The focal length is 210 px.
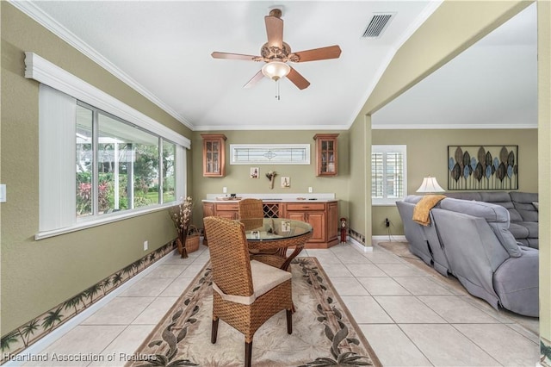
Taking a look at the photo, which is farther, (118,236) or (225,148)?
(225,148)

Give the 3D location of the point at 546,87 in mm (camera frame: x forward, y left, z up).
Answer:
(1313, -1679, 595)

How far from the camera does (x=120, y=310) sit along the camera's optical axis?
2074 mm

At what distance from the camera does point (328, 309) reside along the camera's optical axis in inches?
81.8

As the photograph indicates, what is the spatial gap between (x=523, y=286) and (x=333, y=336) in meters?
1.79

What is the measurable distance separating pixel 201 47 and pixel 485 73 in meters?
4.27

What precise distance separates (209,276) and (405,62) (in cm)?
372

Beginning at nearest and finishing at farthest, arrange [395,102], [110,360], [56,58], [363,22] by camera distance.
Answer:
[110,360] → [56,58] → [363,22] → [395,102]

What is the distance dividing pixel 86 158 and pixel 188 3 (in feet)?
5.92

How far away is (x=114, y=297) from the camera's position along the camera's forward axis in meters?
2.30

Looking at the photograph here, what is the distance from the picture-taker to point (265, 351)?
1564 mm

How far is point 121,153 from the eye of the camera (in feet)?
8.93

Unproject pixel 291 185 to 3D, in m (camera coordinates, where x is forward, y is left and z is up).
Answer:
(4.74, -0.36, -0.05)

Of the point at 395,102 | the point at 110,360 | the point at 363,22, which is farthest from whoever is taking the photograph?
the point at 395,102

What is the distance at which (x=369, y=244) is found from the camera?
3.85 metres

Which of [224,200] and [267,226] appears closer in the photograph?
[267,226]

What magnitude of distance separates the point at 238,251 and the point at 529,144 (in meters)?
6.76

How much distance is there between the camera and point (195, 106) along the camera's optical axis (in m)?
3.78

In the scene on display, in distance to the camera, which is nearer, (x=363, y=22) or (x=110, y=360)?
(x=110, y=360)

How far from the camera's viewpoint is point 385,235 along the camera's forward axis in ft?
15.2

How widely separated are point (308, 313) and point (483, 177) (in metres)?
5.11

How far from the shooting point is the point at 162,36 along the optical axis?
2.24 m

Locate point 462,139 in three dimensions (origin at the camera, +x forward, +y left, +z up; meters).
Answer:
(4.67, -4.13, 0.96)
